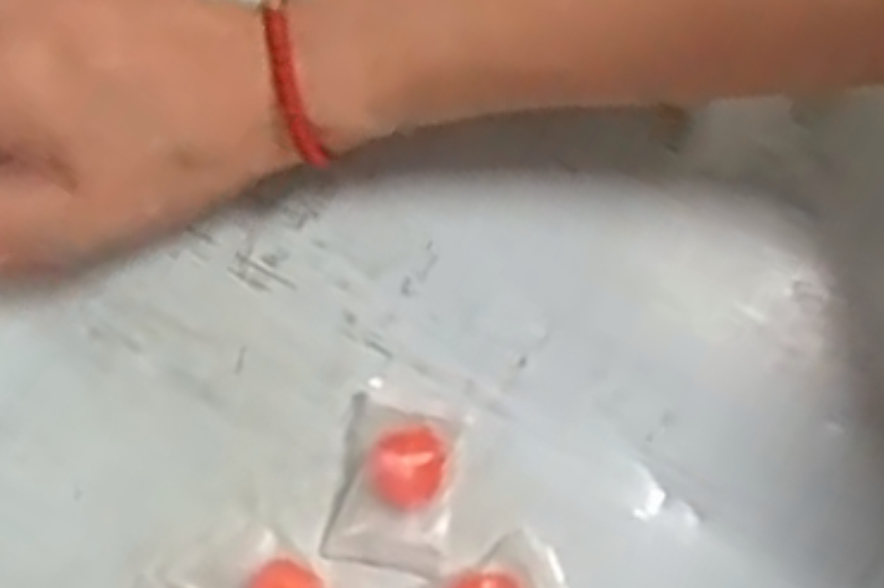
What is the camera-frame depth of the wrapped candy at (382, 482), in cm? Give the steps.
Opposite edges: (378, 390), (339, 560)
True size across the line of sight ≈ 4.8 cm
Apparent size = √((378 - 339)² + (560 - 390)²) = 174 px
Focal length ≈ 1420 px
Distance = focal length · true size / apparent size = 1420 · 4.8 / 174 = 39.2 cm
